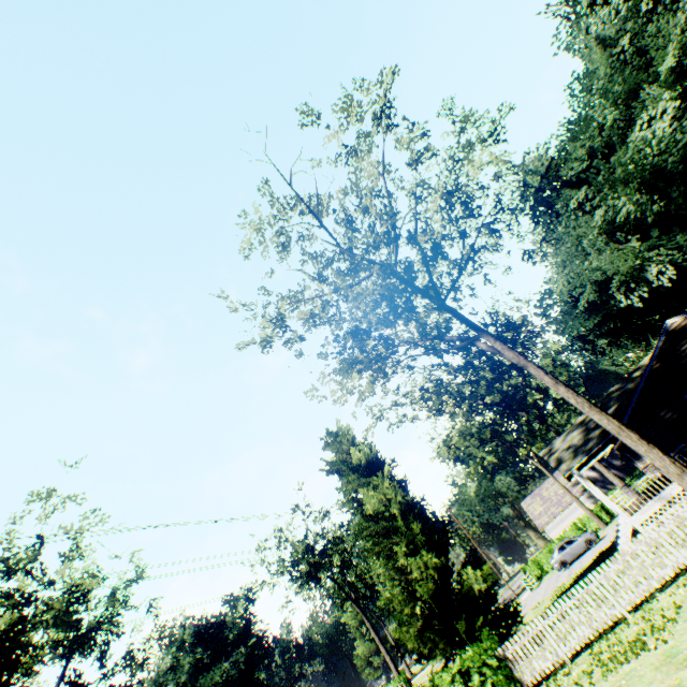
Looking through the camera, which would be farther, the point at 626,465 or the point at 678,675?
the point at 626,465

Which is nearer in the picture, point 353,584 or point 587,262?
point 587,262

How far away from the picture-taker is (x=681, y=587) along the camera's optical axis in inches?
402

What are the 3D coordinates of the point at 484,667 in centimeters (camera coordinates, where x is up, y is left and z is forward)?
(-1170, -510, 1242)

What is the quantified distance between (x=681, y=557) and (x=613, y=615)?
285 centimetres

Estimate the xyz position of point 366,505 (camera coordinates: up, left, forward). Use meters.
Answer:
(-10.10, -1.44, 21.48)

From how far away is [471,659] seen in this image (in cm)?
1241

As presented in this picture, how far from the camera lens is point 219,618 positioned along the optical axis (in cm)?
5606

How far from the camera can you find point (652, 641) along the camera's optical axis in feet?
28.8

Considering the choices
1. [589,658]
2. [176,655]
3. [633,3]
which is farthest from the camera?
[176,655]

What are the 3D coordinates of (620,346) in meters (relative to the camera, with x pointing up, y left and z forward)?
(-0.26, -27.09, 33.53)

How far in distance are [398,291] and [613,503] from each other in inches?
663

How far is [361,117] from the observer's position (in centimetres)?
1555

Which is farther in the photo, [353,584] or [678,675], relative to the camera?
[353,584]

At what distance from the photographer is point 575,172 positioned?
29.1 meters

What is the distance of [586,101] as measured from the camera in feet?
89.3

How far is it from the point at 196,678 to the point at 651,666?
207 ft

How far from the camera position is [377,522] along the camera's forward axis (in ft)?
70.8

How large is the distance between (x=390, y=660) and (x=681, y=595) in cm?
4153

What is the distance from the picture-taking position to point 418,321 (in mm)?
21891

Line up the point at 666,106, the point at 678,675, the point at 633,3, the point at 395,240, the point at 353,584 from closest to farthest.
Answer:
the point at 678,675
the point at 395,240
the point at 666,106
the point at 633,3
the point at 353,584

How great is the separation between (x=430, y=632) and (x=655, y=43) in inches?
1539

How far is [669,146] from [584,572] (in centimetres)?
2782
